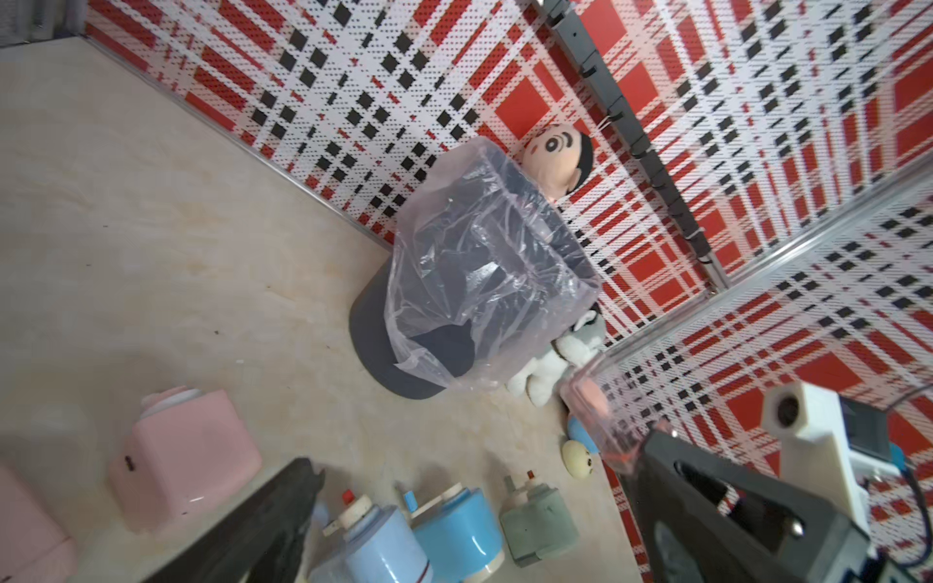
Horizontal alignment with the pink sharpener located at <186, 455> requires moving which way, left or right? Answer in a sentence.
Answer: The pink sharpener located at <186, 455> lies to the gripper's left.
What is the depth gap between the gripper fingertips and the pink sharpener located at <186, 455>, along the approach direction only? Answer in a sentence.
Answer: Measured along the approach axis, the fingertips are short of the pink sharpener located at <186, 455> by 77 millimeters.
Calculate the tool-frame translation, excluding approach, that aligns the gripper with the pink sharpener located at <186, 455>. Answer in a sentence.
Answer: To line the gripper up with the pink sharpener located at <186, 455> in its own frame, it should move 179 millimeters left and 92 millimeters down.
